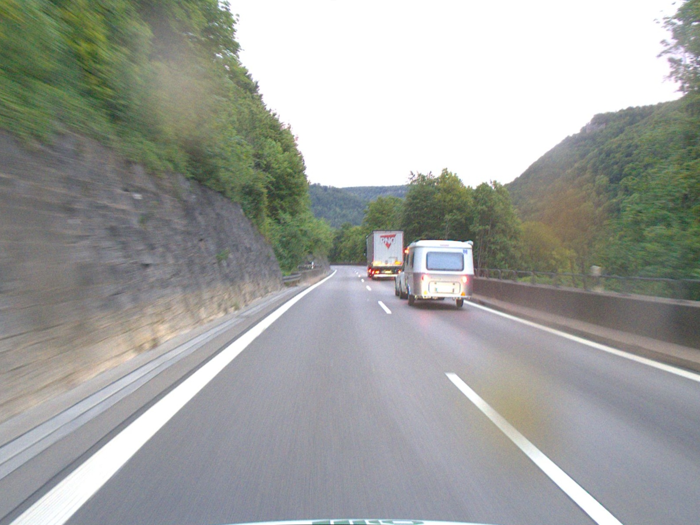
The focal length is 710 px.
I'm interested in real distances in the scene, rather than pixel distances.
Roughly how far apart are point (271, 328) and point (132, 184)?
4.27 m

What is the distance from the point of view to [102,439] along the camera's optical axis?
5930 millimetres

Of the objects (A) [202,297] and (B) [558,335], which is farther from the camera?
(A) [202,297]

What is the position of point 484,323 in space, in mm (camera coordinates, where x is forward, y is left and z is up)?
(18305, -3456, -1493)

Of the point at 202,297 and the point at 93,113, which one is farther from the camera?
the point at 202,297

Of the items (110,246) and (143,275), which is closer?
(110,246)

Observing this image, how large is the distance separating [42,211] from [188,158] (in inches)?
485

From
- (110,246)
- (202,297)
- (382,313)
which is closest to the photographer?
(110,246)

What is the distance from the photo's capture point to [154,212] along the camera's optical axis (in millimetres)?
15035

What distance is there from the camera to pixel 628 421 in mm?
7097

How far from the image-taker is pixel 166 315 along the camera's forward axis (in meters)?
13.3

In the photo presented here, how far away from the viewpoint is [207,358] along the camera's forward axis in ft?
35.2

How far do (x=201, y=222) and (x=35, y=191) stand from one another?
11611 mm

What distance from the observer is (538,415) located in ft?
23.9

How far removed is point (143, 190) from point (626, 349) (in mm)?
10141

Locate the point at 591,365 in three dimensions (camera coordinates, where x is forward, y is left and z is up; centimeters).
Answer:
(1101, -372, -151)

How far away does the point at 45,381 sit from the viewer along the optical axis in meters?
7.47

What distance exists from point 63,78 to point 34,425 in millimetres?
7391

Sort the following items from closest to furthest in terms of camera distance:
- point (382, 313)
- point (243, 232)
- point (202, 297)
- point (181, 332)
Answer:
point (181, 332), point (202, 297), point (382, 313), point (243, 232)

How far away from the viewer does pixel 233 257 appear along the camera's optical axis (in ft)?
79.9

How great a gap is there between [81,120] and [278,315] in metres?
8.62

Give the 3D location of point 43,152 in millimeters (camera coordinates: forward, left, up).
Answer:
(9888, 4350, 1486)

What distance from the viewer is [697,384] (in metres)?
9.43
